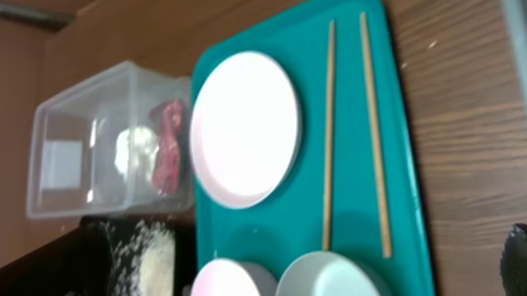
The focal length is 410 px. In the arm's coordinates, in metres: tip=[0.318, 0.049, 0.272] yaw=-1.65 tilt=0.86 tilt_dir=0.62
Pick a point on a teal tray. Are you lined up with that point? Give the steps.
Teal tray: at (262, 234)
Where the gripper would land if lowered vertically: (523, 194)
Gap right in the image ≈ -0.274 m
Gap up in the image ≈ -0.054 m
Image right, in the arm's axes = (cos(yaw), sin(yaw)) = (cos(-1.65), sin(-1.65)) = (-0.079, -0.997)
Image up, in the arm's axes = (-sin(yaw), cos(yaw)) = (0.997, -0.079)
Move = gap right * image right + gap up * image up = -0.274 * (-0.079, -0.997) + (-0.054) * (0.997, -0.079) = (-0.032, 0.277) m
Target = tip + move = (0.318, 0.049) + (-0.032, 0.277) = (0.286, 0.326) m
Distance to move = sqrt((-0.032)^2 + 0.277^2) = 0.279 m
Lined up (within 0.02 m)? 0.279 >= 0.02, so no
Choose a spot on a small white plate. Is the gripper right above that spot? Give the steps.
Small white plate: at (246, 117)
Where the gripper would land if lowered vertically: (523, 194)
Gap right in the image ≈ -0.301 m
Gap up in the image ≈ 0.083 m
Image right, in the arm's axes = (cos(yaw), sin(yaw)) = (cos(-1.65), sin(-1.65)) = (-0.079, -0.997)
Image up, in the arm's axes = (-sin(yaw), cos(yaw)) = (0.997, -0.079)
Move = gap right * image right + gap up * image up = -0.301 * (-0.079, -0.997) + 0.083 * (0.997, -0.079) = (0.107, 0.294) m
Target = tip + move = (0.318, 0.049) + (0.107, 0.294) = (0.425, 0.343) m
Distance to move = sqrt(0.107^2 + 0.294^2) = 0.313 m
Lined up (within 0.02 m)? 0.313 >= 0.02, so no
